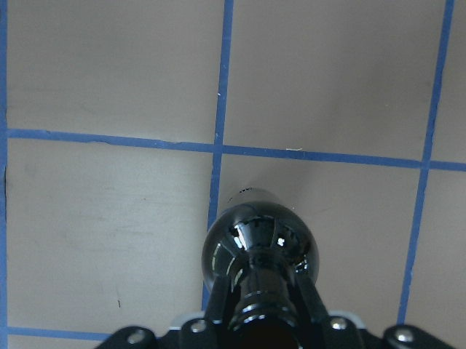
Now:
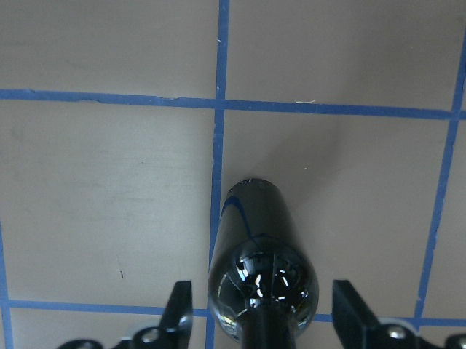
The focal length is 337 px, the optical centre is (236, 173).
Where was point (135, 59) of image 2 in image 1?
[144, 107]
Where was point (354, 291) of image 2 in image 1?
on the gripper
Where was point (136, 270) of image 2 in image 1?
[133, 300]
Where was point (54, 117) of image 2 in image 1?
[65, 155]
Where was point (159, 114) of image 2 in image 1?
[162, 156]
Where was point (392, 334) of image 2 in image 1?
on the gripper
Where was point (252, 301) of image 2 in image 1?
moved
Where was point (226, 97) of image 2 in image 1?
[224, 143]
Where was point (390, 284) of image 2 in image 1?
[370, 317]
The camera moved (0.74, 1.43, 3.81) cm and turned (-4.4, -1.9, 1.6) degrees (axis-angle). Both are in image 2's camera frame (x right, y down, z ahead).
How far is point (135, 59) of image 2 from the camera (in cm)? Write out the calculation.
Same point in image 1: (144, 107)
Lens distortion: small
Corrected for the turn = (144, 107) rotated by (4.4, 1.9, -1.6) degrees = (152, 83)
Shift in y = 83 - 59 = 24 px
Pixels from centre = 83 - 173 = -90 px
Depth = (focal length * move down - pixels from centre * move ahead) / shift = (337 * 1.43 - (-90) * 3.81) / 24 = (481.91 - (-342.9)) / 24 = 824.81 / 24 = 34.4 cm
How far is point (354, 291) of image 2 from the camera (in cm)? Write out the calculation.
Same point in image 1: it moves with the camera, so can't triangulate
Estimated depth: about 14.0 cm
